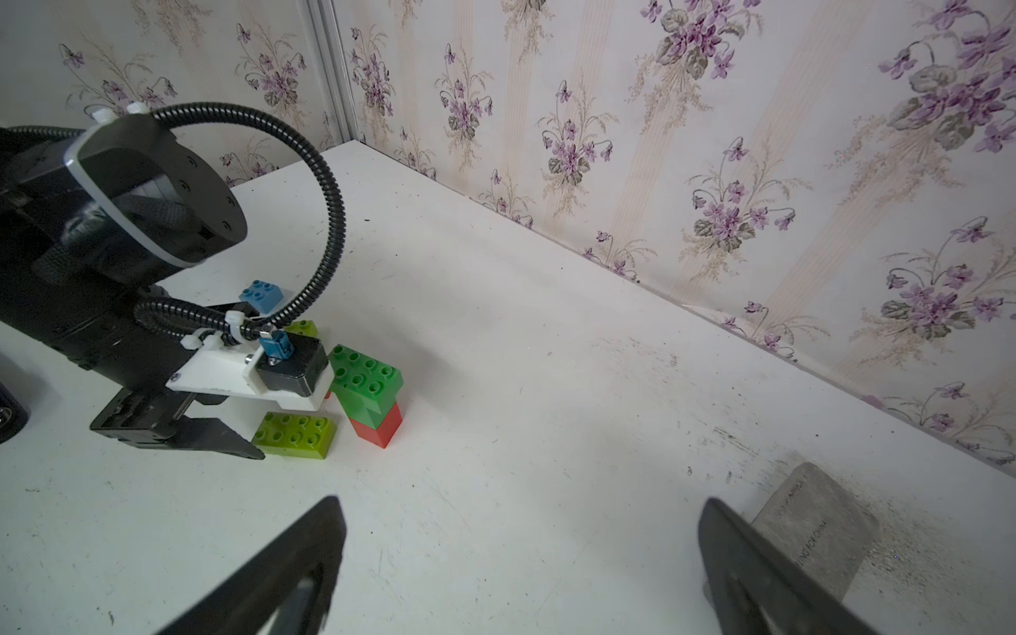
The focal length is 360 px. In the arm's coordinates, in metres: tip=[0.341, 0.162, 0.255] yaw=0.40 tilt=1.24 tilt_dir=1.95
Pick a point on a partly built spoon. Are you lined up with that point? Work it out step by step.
Partly built spoon: at (367, 385)
Where the gripper would land if lowered straight down: (488, 631)
Error right in the image ≈ -0.109 m
Error up in the image ≈ 0.134 m
Image right, in the arm's axes = (cos(yaw), sin(yaw)) = (cos(0.40), sin(0.40)) = (0.921, 0.389)
Image up, in the arm's axes = (-sin(yaw), cos(yaw)) = (-0.389, 0.921)
Move = error right * image right + error up * image up = -0.109 * (0.921, 0.389) + 0.134 * (-0.389, 0.921) = (-0.153, 0.081) m
Target = tip + move = (0.341, 0.162) + (-0.153, 0.081) = (0.188, 0.243) m
Distance to move = sqrt((-0.153)^2 + 0.081^2) = 0.173 m
Lined up (within 0.02 m)? 0.173 >= 0.02, so no
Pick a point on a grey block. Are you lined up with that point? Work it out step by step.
Grey block: at (808, 527)
Where the gripper would land if lowered straight down: (488, 631)
Error right in the image ≈ 0.269 m
Error up in the image ≈ 0.066 m
Image right, in the arm's axes = (cos(yaw), sin(yaw)) = (cos(0.40), sin(0.40)) = (0.921, 0.389)
Image up, in the arm's axes = (-sin(yaw), cos(yaw)) = (-0.389, 0.921)
Move = error right * image right + error up * image up = 0.269 * (0.921, 0.389) + 0.066 * (-0.389, 0.921) = (0.222, 0.165) m
Target = tip + move = (0.341, 0.162) + (0.222, 0.165) = (0.563, 0.327) m
Distance to move = sqrt(0.222^2 + 0.165^2) = 0.277 m
Lined up (within 0.02 m)? 0.277 >= 0.02, so no
